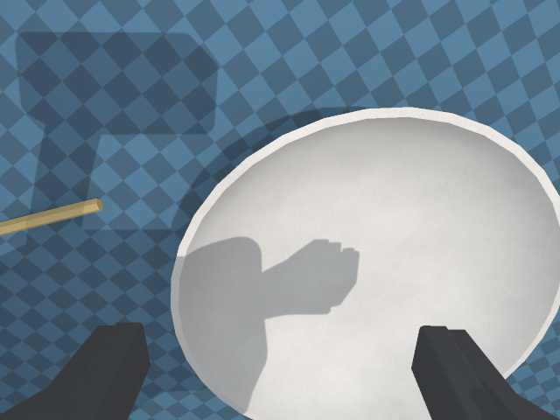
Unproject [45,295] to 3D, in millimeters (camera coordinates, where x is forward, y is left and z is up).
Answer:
(174, 115, -42)

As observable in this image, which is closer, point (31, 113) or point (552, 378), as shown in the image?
point (31, 113)

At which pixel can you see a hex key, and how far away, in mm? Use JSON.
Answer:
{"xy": [51, 216], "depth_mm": 152}

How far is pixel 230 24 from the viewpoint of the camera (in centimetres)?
13.1

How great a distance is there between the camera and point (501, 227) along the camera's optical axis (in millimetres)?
150

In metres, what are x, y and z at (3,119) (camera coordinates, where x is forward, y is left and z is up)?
(0.140, 0.109, 0.036)

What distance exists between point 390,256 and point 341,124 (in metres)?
0.083

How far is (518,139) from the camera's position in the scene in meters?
0.154

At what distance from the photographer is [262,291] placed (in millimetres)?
173

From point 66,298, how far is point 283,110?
13.9 centimetres

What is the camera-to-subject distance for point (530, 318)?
0.153 metres

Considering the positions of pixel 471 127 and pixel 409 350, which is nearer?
pixel 471 127

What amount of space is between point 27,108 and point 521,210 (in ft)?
0.646

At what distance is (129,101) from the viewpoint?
14.0cm

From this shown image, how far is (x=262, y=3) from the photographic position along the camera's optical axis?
128 millimetres

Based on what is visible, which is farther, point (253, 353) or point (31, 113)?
point (253, 353)

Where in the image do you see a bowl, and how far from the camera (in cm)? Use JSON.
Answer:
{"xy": [364, 263], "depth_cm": 17.1}

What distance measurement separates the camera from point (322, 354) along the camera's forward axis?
0.186 m

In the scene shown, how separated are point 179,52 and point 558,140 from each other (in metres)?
0.163
